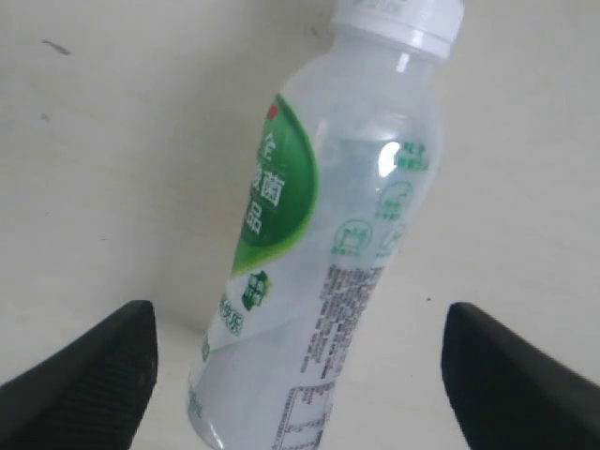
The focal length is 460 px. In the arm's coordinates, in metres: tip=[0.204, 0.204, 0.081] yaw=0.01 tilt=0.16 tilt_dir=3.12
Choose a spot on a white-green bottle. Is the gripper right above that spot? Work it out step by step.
White-green bottle: at (348, 234)
Where the gripper would land: (318, 274)
Error right in the image ≈ 0.008 m
Error up in the image ≈ 0.015 m
Image right, in the arm's axes = (cos(yaw), sin(yaw)) = (cos(0.01), sin(0.01)) = (1.000, 0.010)
Image up, in the arm's axes = (-sin(yaw), cos(yaw)) = (-0.010, 1.000)
Move = error right * image right + error up * image up = 0.008 * (1.000, 0.010) + 0.015 * (-0.010, 1.000) = (0.008, 0.015) m
New position = tip + move = (0.204, 0.204) + (0.008, 0.015) = (0.212, 0.219) m
Distance to move = sqrt(0.008^2 + 0.015^2) = 0.017 m
Lined up (within 0.02 m)? 0.017 < 0.02, so yes
